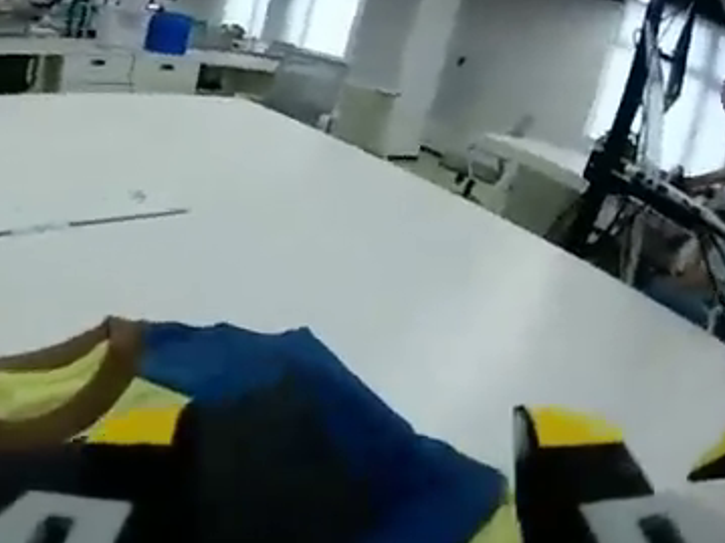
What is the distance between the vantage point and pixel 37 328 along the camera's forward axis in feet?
0.627

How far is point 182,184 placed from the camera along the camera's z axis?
0.425 meters

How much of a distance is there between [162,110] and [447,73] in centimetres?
445.2

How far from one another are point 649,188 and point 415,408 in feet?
1.789

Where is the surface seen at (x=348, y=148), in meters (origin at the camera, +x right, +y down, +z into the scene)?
(-0.026, -0.229, 0.775)

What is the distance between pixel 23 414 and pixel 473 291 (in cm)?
35.6

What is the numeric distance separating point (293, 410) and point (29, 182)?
358 mm

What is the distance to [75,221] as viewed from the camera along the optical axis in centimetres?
29.8

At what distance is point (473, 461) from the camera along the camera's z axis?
18.4 centimetres

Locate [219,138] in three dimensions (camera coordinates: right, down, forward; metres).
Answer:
(-0.223, -0.205, 0.615)

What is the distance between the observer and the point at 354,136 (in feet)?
12.053

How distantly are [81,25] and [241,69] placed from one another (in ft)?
10.730

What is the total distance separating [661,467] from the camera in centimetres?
21.9

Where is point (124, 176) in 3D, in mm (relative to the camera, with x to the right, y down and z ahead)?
(-256, -98, 399)

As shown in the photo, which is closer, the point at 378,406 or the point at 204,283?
the point at 378,406

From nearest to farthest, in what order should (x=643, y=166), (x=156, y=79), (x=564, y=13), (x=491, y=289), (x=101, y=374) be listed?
1. (x=101, y=374)
2. (x=491, y=289)
3. (x=643, y=166)
4. (x=156, y=79)
5. (x=564, y=13)

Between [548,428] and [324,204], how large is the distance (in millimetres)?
404

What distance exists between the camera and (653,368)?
13.26 inches

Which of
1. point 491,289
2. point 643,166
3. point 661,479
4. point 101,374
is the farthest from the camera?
point 643,166

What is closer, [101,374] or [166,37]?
[101,374]

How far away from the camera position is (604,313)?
0.418 metres

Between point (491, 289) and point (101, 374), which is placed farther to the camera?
point (491, 289)

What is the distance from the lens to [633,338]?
0.384 metres
